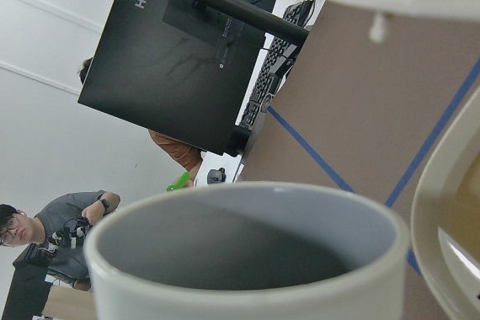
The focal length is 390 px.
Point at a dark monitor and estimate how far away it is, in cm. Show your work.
Position in the image: (173, 63)
Opposite edges: (104, 27), (255, 61)
Size in the image = sqrt((255 - 104)^2 + (61 - 27)^2) = 155 px
True size: about 31.8 cm
Depth = focal length * true size / size in the image = 390 * 31.8 / 155 = 80.0 cm
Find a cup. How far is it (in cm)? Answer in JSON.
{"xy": [241, 276], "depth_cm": 14.2}
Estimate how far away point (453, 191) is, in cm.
18.0
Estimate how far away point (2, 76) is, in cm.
244.4
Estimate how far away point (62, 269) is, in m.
2.017
